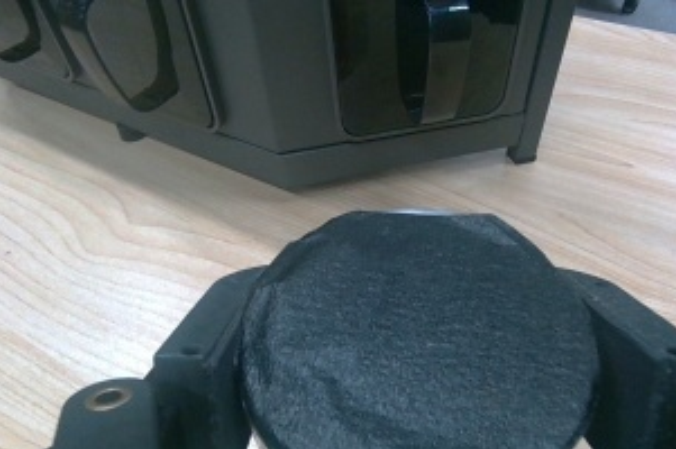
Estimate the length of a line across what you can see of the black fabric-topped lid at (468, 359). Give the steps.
True span ≈ 5.4 cm
Edges: (241, 354), (596, 363)
Apparent span = √((596 - 241)² + (363 - 354)²) = 355 px
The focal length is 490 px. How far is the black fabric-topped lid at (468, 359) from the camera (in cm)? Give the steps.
Depth = focal length × true span / apparent span = 490 × 5.4 / 355 = 7.5 cm
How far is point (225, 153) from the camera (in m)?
0.29
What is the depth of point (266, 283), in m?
0.09
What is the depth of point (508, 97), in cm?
26.6
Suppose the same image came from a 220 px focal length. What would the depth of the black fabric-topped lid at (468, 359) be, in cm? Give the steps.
Depth = focal length × true span / apparent span = 220 × 5.4 / 355 = 3.3 cm
